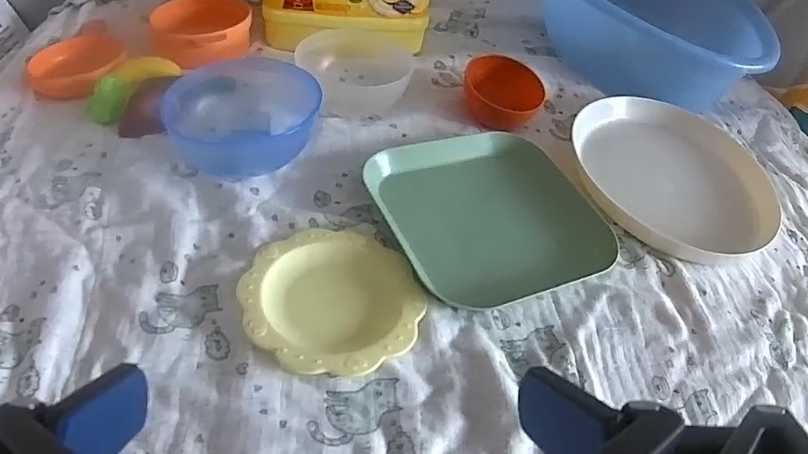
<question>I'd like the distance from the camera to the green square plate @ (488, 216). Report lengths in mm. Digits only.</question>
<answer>370</answer>
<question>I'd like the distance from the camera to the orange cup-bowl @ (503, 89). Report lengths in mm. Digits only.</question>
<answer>452</answer>
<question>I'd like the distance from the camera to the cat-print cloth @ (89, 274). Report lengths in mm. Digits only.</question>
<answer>322</answer>
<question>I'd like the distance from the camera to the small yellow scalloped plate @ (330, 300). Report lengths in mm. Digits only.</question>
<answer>315</answer>
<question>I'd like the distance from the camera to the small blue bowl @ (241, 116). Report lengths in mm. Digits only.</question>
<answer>425</answer>
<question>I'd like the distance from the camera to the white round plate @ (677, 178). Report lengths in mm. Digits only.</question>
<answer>411</answer>
